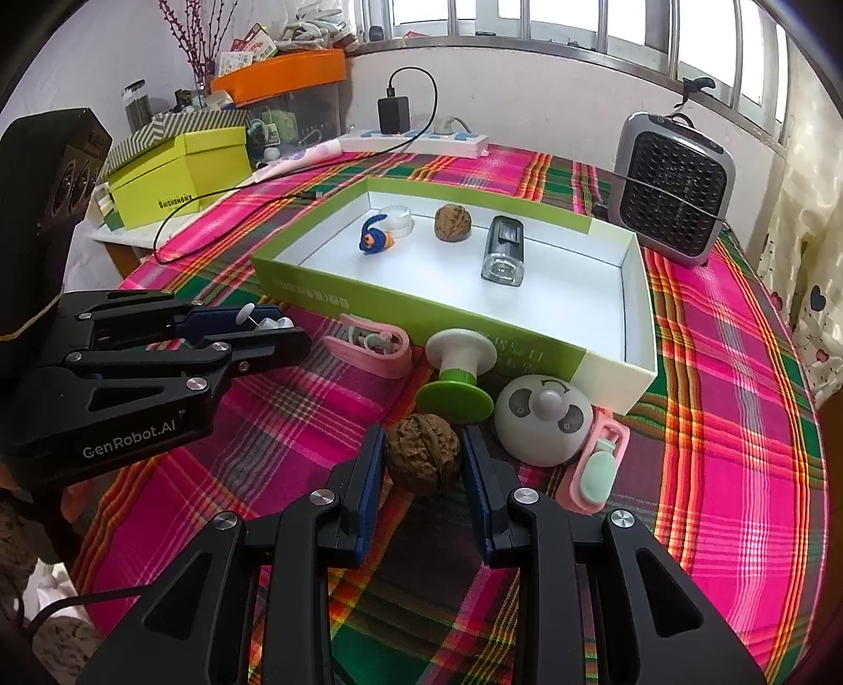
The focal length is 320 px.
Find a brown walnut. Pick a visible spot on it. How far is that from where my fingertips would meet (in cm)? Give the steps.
Where the fingertips would meet: pixel (422, 443), depth: about 12.9 cm
Brown walnut: pixel (424, 461), depth: about 10.4 cm
Forward = object depth - fingertip depth = 10.4 - 12.9 = -2.5 cm
Right of the fingertips: about 0.1 cm
Down from the fingertips: about -0.1 cm
Distance = sqrt(forward^2 + right^2 + down^2) = sqrt((-2.5)^2 + 0.1^2 + (-0.1)^2) = 2.5 cm
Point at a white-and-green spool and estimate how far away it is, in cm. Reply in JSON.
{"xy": [459, 374], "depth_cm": 13.4}
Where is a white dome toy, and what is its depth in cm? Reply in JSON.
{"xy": [543, 421], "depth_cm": 12.6}
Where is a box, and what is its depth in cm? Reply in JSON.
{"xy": [316, 295], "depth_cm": 18.0}
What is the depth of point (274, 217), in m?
0.308
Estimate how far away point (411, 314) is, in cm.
15.7
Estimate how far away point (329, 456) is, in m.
0.139
